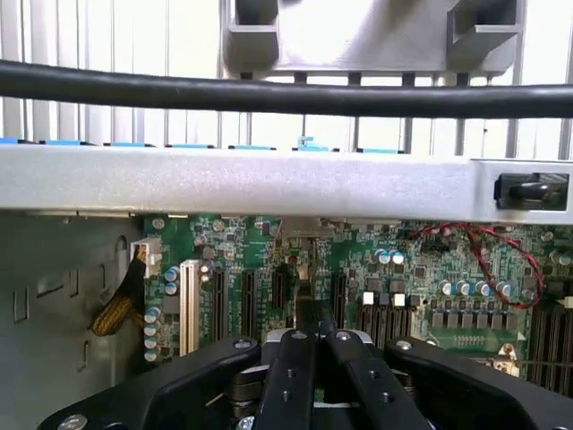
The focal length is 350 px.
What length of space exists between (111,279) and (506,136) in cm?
29.3

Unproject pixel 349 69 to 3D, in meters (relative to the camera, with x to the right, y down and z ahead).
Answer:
(0.046, -0.107, 0.251)

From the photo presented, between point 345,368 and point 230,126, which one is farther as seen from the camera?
point 230,126

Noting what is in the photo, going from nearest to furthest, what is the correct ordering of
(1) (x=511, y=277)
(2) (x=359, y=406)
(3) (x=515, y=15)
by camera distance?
(2) (x=359, y=406) < (3) (x=515, y=15) < (1) (x=511, y=277)

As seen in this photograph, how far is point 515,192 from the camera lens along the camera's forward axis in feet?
0.295

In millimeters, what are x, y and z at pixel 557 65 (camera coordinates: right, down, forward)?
(199, -113, 256)

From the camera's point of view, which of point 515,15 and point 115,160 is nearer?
point 115,160

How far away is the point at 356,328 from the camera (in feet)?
0.808

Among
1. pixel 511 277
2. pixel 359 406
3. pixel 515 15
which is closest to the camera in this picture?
pixel 359 406

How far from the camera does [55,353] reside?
0.167 meters

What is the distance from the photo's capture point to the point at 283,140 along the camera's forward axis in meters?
0.257

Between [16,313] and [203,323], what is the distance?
12.2 centimetres

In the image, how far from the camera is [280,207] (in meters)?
0.090

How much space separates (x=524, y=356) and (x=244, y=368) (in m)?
0.240

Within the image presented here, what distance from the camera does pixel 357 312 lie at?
0.806ft

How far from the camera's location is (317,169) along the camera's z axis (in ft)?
0.293

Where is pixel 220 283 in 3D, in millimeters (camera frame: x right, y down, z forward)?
(-44, 44, 239)

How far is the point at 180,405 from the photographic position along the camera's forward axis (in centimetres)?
8.8

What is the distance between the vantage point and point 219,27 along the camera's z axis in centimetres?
25.0

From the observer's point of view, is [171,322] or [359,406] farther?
[171,322]

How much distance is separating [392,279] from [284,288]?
7.5cm

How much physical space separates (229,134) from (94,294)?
5.39 inches

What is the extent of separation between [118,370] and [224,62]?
22.4 centimetres
